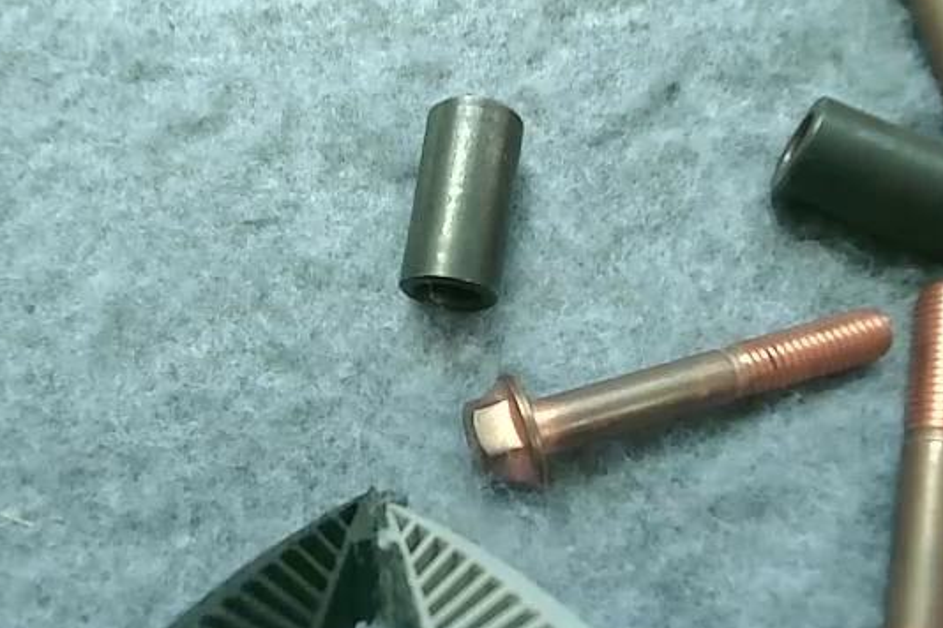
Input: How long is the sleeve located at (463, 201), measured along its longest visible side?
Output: Around 1.4 in.
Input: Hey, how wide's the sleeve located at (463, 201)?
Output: Around 0.7 in.
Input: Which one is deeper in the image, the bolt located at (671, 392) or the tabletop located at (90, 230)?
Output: The tabletop.
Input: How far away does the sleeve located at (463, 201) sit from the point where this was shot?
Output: Around 5.3 in.
